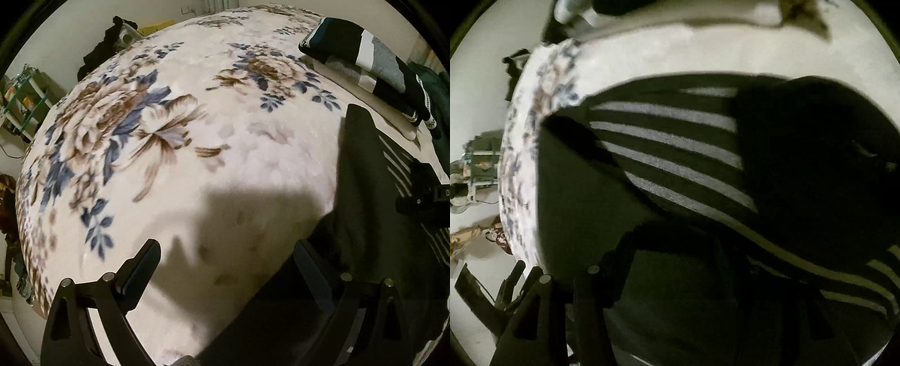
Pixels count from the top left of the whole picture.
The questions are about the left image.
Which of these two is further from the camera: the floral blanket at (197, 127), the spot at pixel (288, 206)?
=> It's the floral blanket at (197, 127).
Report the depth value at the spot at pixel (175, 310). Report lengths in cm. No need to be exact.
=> Roughly 12 centimetres from the viewpoint.
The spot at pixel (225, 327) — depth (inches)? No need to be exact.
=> 5 inches.
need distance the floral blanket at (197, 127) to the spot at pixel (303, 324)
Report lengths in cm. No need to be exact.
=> It's about 23 centimetres.
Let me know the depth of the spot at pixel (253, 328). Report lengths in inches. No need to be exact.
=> The camera is 4 inches from the spot at pixel (253, 328).
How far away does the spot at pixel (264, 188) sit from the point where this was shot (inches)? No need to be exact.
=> Roughly 6 inches.
